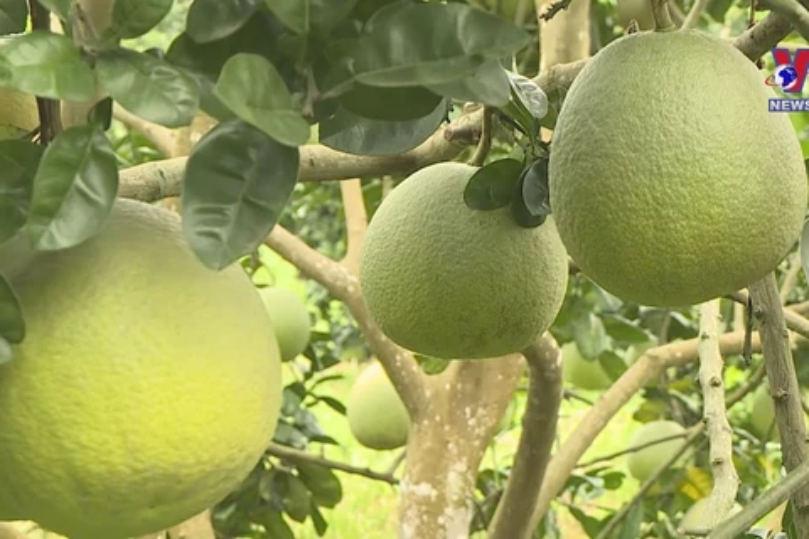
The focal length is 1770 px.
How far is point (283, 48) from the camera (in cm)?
101.9
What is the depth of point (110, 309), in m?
0.994
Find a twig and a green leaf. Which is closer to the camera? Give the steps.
Twig: pixel (715, 418), depth ≈ 152.5 cm
Green leaf: pixel (235, 191), depth ≈ 98.3 cm
Comparison: 98.3 < 152.5
Closer: green leaf
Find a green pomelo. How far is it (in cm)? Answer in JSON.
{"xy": [459, 270], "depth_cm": 133.0}
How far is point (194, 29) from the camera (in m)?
1.005
